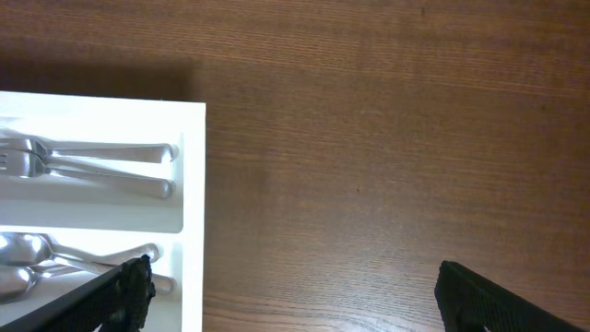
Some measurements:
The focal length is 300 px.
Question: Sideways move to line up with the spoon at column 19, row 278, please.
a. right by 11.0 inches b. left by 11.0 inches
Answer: b

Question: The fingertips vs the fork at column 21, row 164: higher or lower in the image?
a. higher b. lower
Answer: b

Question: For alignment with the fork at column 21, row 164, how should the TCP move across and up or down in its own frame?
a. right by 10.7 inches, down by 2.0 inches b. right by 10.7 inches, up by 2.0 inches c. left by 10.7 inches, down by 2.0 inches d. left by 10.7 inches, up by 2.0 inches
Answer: c

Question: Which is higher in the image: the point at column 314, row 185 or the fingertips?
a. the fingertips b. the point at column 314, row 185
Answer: b

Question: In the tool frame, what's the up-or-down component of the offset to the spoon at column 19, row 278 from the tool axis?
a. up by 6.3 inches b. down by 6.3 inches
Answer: b

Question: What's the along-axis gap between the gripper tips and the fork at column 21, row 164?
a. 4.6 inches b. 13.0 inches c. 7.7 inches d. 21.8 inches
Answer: c

